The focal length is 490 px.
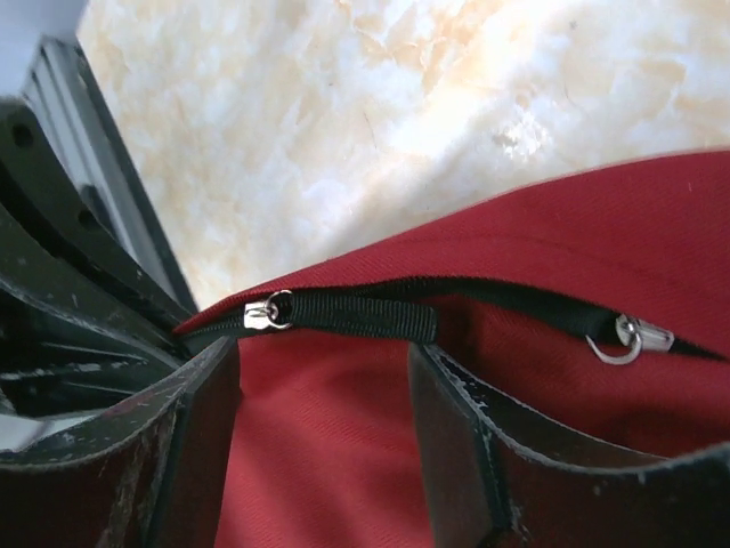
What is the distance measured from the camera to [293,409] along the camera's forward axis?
168 mm

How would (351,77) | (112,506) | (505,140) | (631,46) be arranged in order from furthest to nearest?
(351,77)
(505,140)
(631,46)
(112,506)

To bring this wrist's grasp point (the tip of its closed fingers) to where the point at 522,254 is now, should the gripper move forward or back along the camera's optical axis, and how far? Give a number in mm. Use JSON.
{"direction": "back", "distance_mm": 29}

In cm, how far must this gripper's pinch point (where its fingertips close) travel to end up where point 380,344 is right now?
1.8

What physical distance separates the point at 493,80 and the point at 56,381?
19.9 centimetres

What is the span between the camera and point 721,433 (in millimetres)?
106

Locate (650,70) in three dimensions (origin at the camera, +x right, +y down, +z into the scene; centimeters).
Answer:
(9.2, -6.6, 16.4)

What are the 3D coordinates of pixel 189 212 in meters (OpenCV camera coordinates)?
(-0.117, -0.041, 0.324)

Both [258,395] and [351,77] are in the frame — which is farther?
[351,77]

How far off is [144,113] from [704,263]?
371 millimetres

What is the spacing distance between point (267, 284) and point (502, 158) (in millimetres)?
105

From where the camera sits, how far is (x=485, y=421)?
85mm

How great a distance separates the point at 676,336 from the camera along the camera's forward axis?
10.8cm

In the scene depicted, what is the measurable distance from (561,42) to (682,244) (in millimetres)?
101

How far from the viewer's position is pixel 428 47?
0.215m

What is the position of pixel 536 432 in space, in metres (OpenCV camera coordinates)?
(0.027, 0.025, 0.080)

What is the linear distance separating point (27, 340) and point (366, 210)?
0.147 m

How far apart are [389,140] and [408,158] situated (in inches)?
0.56

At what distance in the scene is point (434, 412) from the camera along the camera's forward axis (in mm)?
113

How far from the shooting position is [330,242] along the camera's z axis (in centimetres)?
24.7

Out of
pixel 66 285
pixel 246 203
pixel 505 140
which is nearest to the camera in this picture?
pixel 66 285

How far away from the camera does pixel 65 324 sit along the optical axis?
0.519 feet

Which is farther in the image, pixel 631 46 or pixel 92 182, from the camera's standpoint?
pixel 92 182

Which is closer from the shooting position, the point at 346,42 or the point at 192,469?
the point at 192,469

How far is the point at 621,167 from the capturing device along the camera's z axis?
127 mm

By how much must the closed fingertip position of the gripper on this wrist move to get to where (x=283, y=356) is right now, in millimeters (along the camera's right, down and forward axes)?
(-15, 6, 15)

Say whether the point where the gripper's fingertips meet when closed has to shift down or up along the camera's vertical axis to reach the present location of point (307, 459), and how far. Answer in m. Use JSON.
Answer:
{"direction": "down", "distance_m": 0.041}
